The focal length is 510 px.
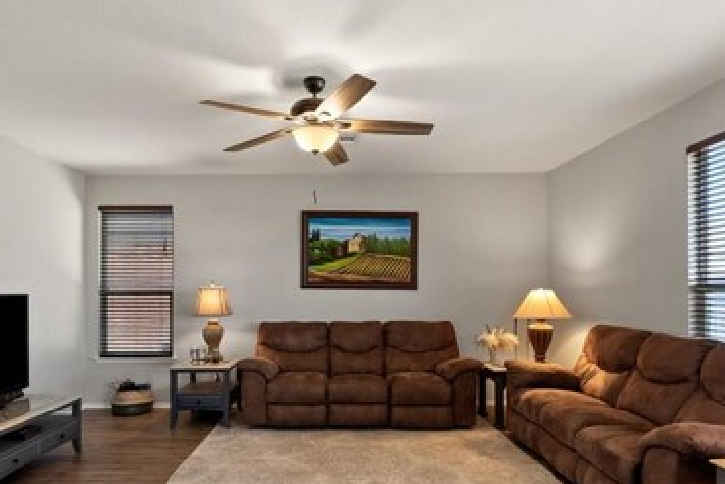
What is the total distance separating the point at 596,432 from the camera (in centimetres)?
301

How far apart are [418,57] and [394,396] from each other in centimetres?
294

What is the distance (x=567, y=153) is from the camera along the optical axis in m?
5.10

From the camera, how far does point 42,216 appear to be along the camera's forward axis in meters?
4.56

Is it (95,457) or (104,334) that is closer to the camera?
(95,457)

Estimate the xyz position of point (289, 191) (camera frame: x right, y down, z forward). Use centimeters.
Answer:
(-84, -53, 564)

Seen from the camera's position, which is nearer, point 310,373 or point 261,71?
point 261,71

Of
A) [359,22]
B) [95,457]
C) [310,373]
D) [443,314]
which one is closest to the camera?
[359,22]

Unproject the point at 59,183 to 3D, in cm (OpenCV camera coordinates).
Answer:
(-303, -56, 489)

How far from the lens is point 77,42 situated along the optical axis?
2606 mm

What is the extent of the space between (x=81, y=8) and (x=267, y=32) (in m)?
0.84

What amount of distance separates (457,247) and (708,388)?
3.03 meters

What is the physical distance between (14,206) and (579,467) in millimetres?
4730

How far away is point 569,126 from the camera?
14.0 ft

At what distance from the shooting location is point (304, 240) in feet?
18.4

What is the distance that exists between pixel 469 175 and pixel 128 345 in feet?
14.0

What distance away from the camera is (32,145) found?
432 cm

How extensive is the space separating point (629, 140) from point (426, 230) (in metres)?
2.12

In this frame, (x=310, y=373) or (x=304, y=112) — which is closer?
(x=304, y=112)

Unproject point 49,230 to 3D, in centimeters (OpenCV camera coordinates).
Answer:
(-302, -9, 468)

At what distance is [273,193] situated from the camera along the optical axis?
18.5 feet

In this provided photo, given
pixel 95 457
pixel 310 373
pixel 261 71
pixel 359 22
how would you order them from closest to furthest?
pixel 359 22
pixel 261 71
pixel 95 457
pixel 310 373

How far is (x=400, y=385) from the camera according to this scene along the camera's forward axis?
460 centimetres
